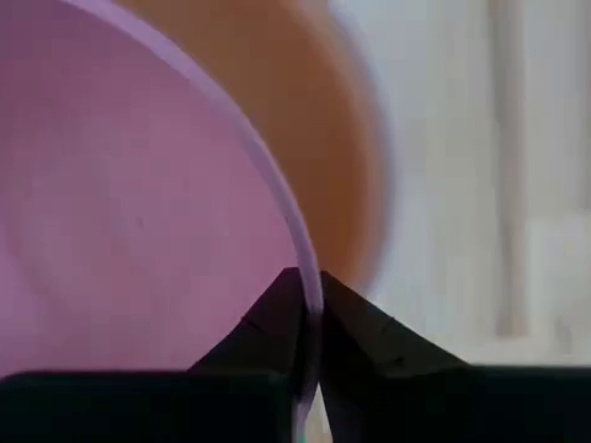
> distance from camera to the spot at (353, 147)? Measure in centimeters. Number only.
21
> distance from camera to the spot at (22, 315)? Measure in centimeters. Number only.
13
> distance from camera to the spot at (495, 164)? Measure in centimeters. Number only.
21
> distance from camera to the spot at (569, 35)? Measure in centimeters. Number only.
19
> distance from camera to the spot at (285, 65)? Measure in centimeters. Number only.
20
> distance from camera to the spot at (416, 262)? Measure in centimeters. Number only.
23
